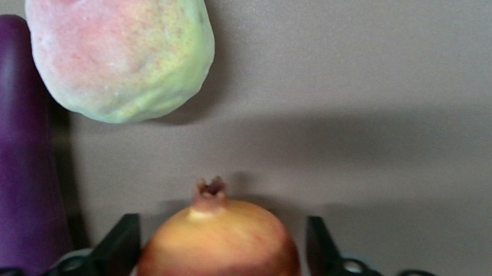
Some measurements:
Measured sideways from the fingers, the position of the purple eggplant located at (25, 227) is 4 inches left.
